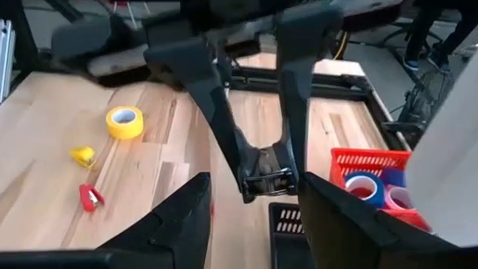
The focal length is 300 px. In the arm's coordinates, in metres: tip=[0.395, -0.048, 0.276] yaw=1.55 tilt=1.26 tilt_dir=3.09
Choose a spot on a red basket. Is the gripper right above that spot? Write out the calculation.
Red basket: pixel (373, 158)
Going straight down, the gripper lands at: (259, 182)
Gap right in the picture ~ 0.238 m
Gap up in the picture ~ 0.271 m
Picture right, in the arm's axes = (cos(yaw), sin(yaw)) = (cos(1.55), sin(1.55)) = (0.021, 1.000)
Picture up, in the arm's axes = (-sin(yaw), cos(yaw)) = (-1.000, 0.021)
Move = gap right * picture right + gap up * picture up = 0.238 * (0.021, 1.000) + 0.271 * (-1.000, 0.021) = (-0.266, 0.244) m
New position = tip + move = (0.395, -0.048) + (-0.266, 0.244) = (0.129, 0.196) m
Distance to move = sqrt((-0.266)**2 + 0.244**2) = 0.361 m
Lined up (within 0.02 m)? 0.361 >= 0.02, so no
